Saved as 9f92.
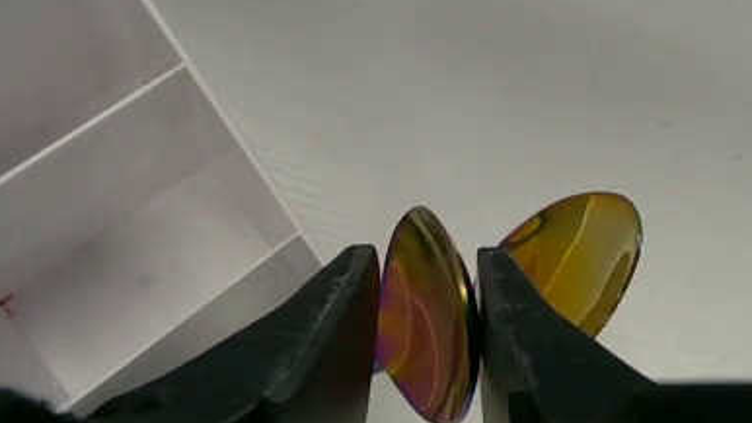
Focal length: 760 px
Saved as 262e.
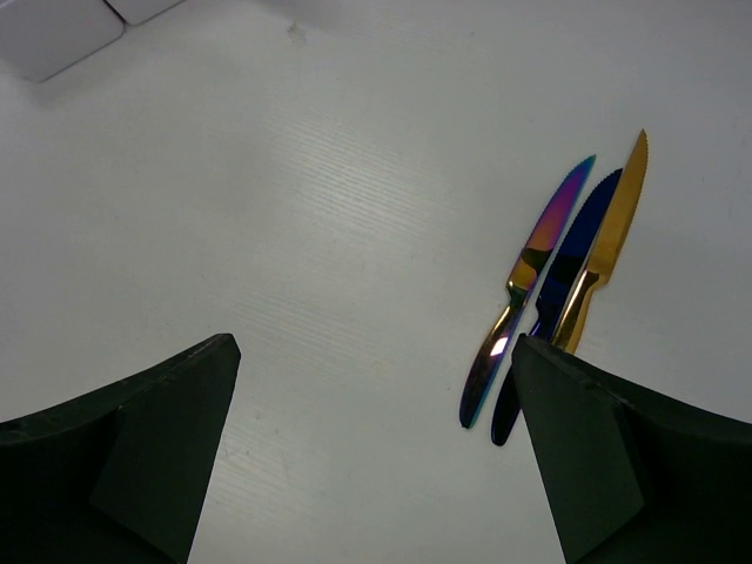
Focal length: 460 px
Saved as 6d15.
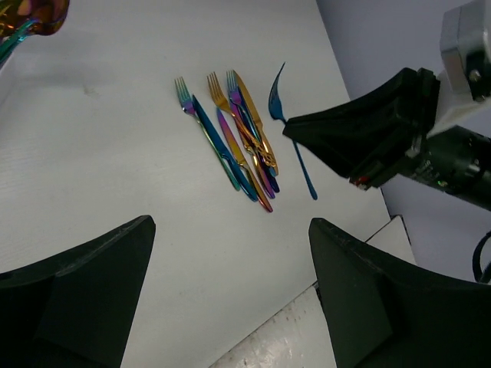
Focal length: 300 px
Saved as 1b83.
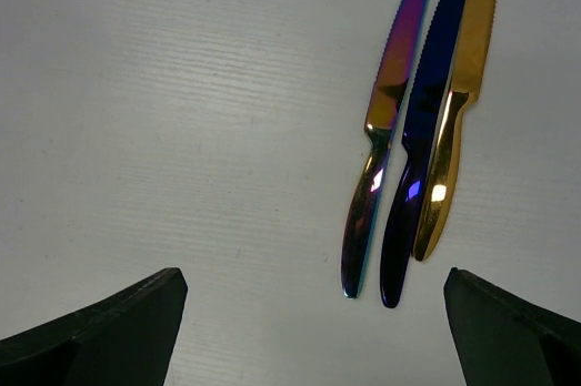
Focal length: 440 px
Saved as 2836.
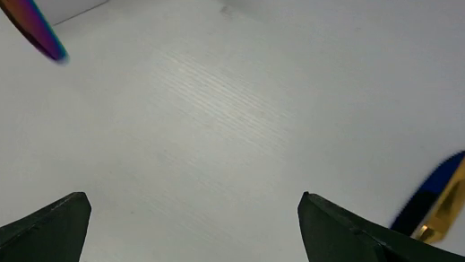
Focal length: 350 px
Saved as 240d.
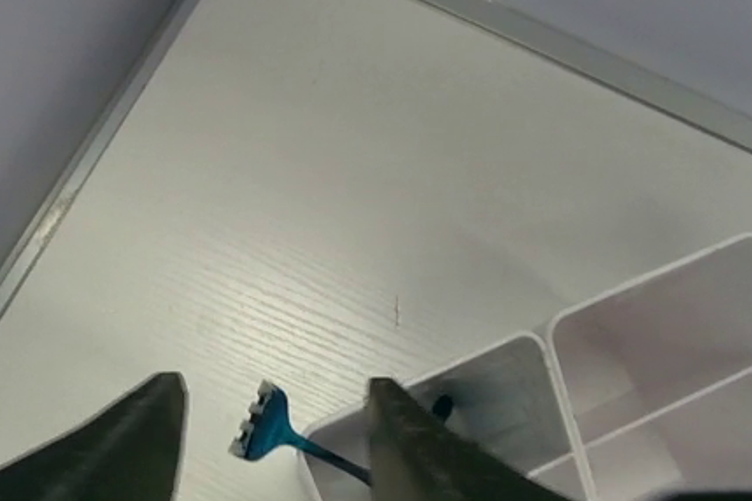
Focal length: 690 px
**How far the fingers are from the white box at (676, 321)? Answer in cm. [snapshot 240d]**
22.3

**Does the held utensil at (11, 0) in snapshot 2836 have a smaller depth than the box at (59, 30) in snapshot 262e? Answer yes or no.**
yes

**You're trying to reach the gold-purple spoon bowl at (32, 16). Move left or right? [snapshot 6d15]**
left

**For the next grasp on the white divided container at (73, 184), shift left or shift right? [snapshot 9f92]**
left

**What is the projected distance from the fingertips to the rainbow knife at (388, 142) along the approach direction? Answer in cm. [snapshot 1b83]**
12.7

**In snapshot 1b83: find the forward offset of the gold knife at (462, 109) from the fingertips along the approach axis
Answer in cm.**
13.9

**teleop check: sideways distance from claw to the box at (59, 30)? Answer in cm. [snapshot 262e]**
24.4 left

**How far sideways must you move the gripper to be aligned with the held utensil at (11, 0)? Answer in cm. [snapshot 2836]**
9.0 left

